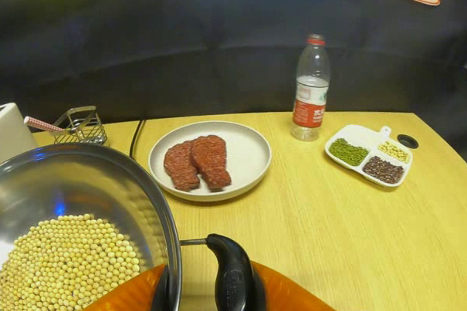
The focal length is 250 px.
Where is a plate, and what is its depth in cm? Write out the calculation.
Position in the image: (249, 150)
Endpoints: (148, 161), (270, 161)
Span in the image = 270 - 148 = 122 px
Actual span ≈ 20.5 cm
Depth = focal length × actual span / span in the image = 250 × 20.5 / 122 = 42.0 cm
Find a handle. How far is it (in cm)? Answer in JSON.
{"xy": [235, 279], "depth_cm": 10.7}
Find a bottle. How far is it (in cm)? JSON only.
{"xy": [314, 63], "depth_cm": 36.4}
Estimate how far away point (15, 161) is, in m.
0.216
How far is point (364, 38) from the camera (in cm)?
40.5
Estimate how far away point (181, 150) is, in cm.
42.9
